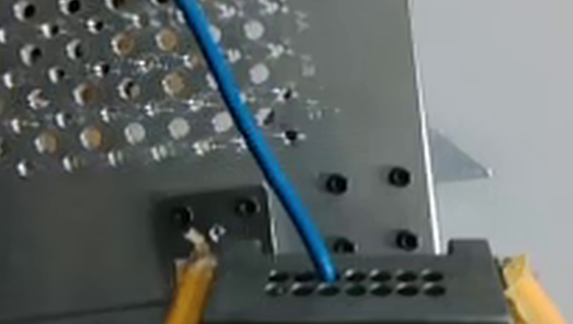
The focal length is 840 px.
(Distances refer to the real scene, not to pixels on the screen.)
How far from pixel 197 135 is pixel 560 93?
181 millimetres

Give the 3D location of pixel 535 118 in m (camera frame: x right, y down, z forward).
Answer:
(0.125, -0.022, 0.415)

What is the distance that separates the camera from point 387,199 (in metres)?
0.391

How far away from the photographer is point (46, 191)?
1.284 ft

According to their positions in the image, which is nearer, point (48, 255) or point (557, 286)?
point (48, 255)

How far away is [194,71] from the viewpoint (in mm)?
387

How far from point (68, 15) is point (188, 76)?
5.9cm

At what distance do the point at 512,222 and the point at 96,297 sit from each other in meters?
0.207

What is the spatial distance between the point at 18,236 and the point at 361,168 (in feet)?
0.525

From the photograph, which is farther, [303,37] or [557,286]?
[557,286]

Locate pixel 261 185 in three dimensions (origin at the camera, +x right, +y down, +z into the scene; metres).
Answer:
(-0.011, 0.011, 0.386)

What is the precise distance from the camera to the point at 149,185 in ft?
1.282

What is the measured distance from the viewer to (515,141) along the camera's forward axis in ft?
1.364

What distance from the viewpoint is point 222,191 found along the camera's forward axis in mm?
387

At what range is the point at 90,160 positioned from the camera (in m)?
0.390

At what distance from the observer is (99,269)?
0.393 m
